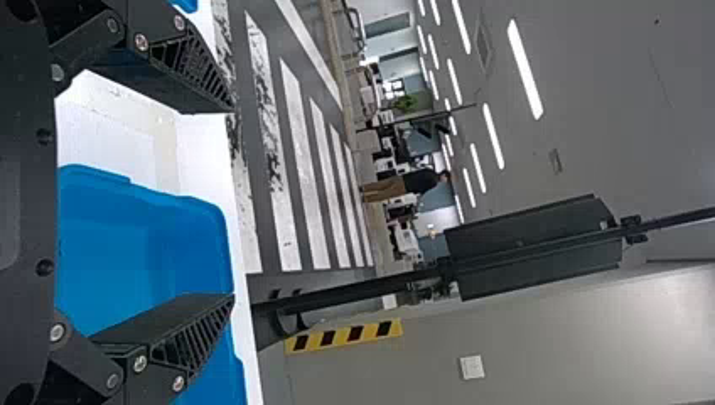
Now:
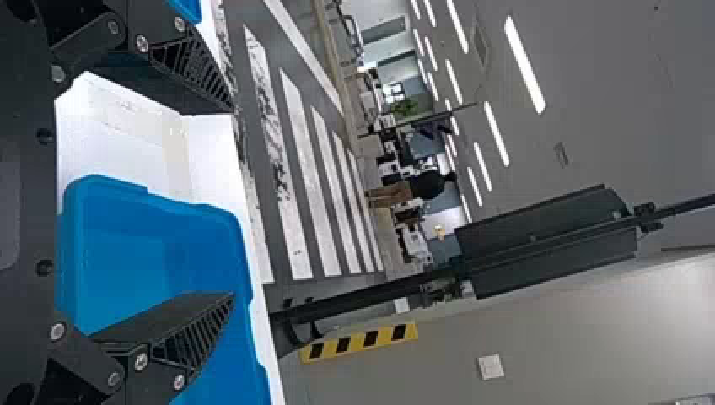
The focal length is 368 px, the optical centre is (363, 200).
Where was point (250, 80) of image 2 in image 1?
[249, 68]
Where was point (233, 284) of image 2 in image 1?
[215, 278]
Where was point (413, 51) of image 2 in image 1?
[416, 48]
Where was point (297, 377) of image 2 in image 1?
[280, 368]
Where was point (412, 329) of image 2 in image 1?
[397, 326]
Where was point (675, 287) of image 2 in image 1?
[656, 299]
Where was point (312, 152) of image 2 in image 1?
[308, 144]
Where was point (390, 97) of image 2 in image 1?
[390, 92]
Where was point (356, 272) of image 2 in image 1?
[346, 266]
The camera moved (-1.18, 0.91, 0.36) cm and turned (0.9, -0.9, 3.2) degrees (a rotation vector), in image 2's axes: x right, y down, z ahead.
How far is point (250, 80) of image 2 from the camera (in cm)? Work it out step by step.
In image 1: (249, 68)
Lens distortion: small
Without the rotation = (249, 68) rotated by (-0.9, 0.9, -3.2) degrees = (249, 81)
Shift in x = 249 - 250 = -1 px, too small to triangulate
Depth by eye ≈ 296.3 cm
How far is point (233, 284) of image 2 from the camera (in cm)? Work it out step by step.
In image 1: (215, 278)
Lens distortion: small
Without the rotation = (215, 278) rotated by (-0.9, 0.9, -3.2) degrees = (226, 292)
Shift in y = 292 - 284 = 8 px, too small to triangulate
Depth by eye ≈ 47.0 cm
